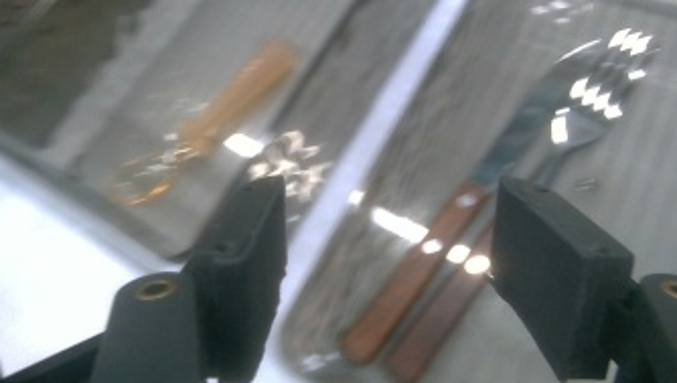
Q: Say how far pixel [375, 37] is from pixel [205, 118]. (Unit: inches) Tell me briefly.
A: It comes to 4.4 in.
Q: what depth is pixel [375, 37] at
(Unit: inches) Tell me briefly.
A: Estimated at 8.3 in.
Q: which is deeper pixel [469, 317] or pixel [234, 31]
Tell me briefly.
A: Pixel [234, 31], it's more distant.
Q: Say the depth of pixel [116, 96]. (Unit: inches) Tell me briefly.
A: I'd estimate 11.3 in.
